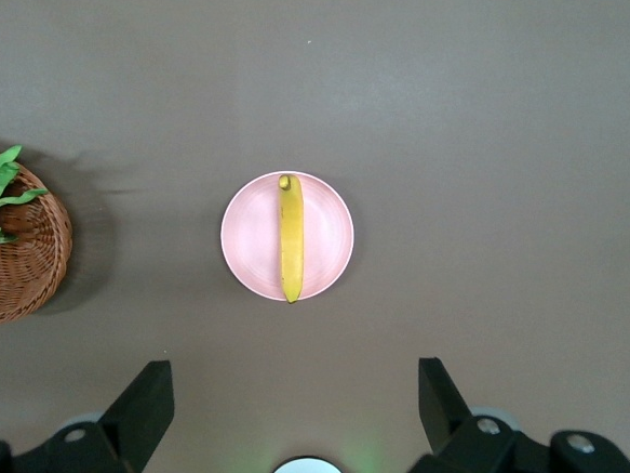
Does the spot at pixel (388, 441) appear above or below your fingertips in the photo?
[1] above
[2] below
2
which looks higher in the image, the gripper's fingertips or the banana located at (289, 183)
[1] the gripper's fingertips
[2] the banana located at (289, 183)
2
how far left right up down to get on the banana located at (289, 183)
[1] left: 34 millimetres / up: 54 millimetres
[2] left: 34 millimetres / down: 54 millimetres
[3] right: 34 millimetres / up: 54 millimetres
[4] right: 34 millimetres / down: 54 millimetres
1
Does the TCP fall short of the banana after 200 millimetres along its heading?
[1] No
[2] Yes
2
